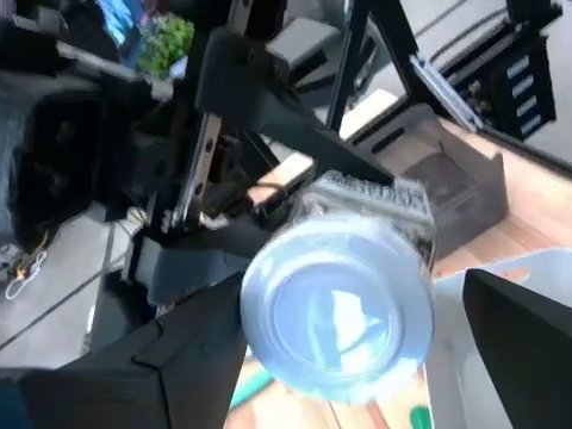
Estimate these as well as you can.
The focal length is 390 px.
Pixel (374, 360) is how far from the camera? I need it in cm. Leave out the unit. 8.3
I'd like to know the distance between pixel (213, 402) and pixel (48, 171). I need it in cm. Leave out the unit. 8.5
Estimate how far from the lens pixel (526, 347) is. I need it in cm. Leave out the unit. 7.4
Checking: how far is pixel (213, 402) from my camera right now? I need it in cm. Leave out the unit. 8.1
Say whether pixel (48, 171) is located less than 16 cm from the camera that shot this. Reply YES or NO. YES
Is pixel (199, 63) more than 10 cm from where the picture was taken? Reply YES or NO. YES
